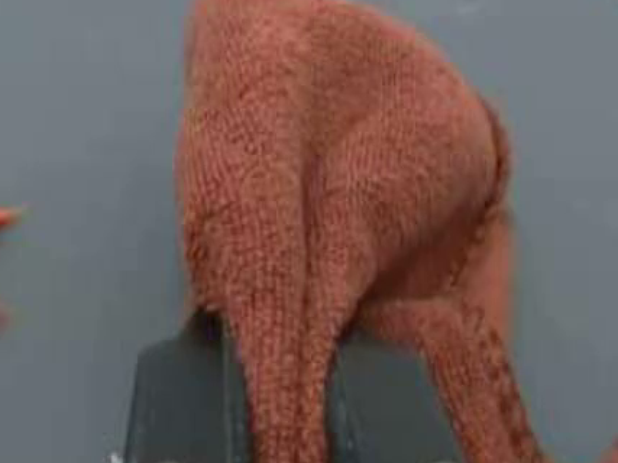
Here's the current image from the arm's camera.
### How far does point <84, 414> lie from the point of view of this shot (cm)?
14.0 centimetres

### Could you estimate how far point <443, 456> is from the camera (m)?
0.099 metres

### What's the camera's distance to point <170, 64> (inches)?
9.8 inches

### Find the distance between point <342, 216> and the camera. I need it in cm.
13.4 centimetres

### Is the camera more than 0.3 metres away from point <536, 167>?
no

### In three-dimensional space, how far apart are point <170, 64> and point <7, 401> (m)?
0.132 metres

